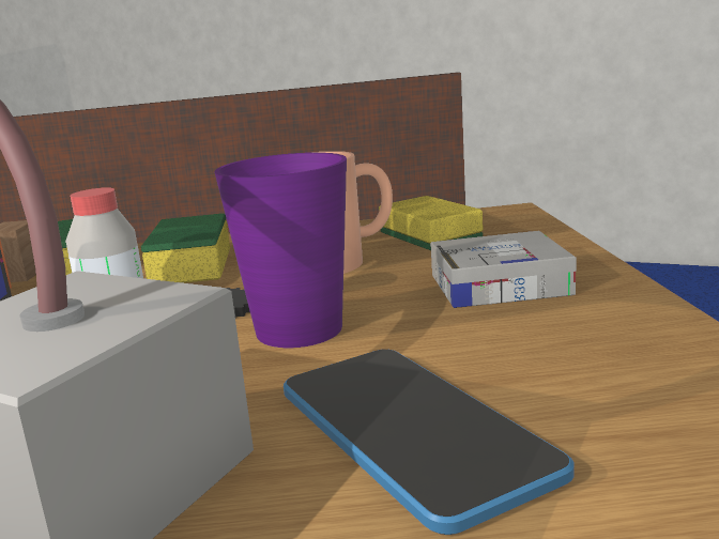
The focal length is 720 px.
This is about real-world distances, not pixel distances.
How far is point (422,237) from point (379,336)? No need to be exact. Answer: approximately 20 centimeters
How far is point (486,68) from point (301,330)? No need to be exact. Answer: approximately 251 centimeters
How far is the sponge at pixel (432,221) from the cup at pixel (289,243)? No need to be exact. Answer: approximately 23 centimeters
